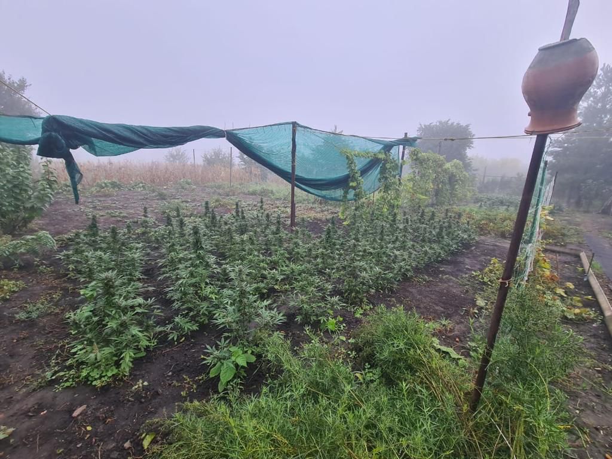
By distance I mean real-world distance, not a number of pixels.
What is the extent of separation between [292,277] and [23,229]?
198 inches

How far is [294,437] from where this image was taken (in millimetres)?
1226

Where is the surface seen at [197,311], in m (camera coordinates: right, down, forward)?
(-1.10, 0.83, 2.72)

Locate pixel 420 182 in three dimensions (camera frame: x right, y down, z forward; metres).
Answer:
(3.74, -1.53, 8.80)

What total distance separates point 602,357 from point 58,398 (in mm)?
4456

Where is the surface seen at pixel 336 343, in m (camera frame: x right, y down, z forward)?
(0.27, 1.01, 2.38)

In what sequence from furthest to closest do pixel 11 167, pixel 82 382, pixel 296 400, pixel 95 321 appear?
pixel 11 167 → pixel 95 321 → pixel 82 382 → pixel 296 400

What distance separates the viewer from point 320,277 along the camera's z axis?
343 cm

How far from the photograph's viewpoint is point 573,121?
3.42ft

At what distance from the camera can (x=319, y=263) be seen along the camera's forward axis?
373cm

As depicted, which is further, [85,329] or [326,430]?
[85,329]

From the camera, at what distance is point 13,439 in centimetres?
155

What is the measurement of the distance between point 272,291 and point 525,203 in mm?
2651

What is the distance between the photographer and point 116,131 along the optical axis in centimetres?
410

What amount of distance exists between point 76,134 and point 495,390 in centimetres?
546

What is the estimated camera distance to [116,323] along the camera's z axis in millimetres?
2162

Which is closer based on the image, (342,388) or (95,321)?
(342,388)

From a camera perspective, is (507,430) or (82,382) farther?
(82,382)

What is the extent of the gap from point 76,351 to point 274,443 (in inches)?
80.2

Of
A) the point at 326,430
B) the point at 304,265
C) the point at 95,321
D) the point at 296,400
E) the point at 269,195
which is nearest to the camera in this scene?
the point at 326,430

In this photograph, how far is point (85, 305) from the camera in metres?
2.56

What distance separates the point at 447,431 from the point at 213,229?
427cm

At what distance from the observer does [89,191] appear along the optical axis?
32.1 ft
